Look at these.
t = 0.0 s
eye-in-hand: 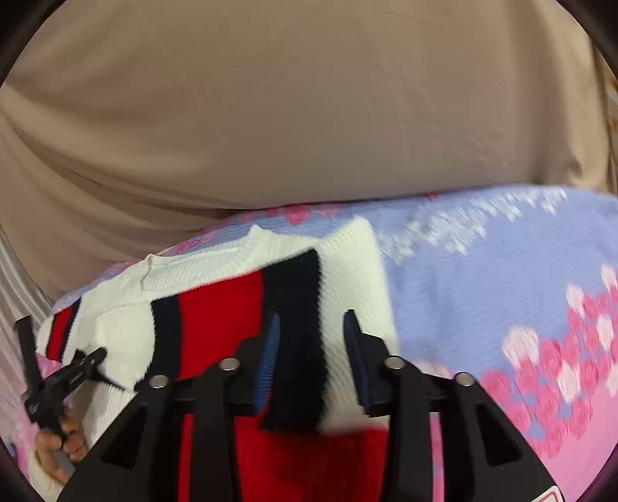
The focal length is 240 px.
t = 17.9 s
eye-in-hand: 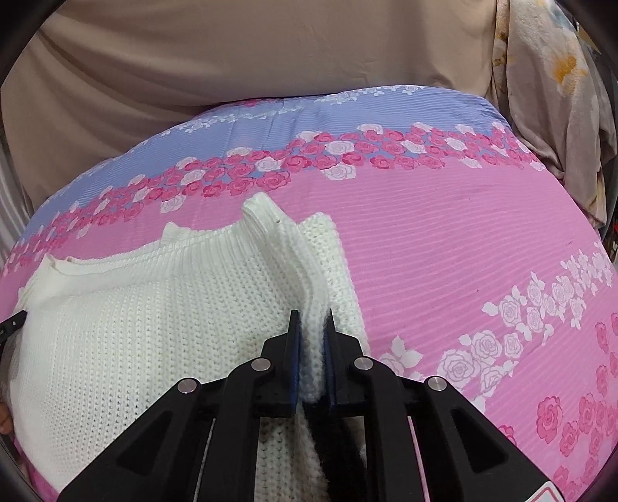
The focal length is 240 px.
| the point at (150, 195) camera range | 26.7 cm |
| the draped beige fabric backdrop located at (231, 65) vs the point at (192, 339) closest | the point at (192, 339) |
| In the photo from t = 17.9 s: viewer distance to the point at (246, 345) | 11.7 cm |
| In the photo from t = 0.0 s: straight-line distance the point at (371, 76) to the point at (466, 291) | 26.0 cm |
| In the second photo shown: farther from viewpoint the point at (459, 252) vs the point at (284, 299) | the point at (459, 252) |
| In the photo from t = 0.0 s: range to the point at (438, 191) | 31.2 cm |
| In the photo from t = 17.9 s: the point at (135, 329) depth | 11.7 cm |
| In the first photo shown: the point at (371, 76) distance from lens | 21.1 cm |
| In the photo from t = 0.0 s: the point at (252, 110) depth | 24.9 cm |
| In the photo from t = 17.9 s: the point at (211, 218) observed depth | 21.7 cm |
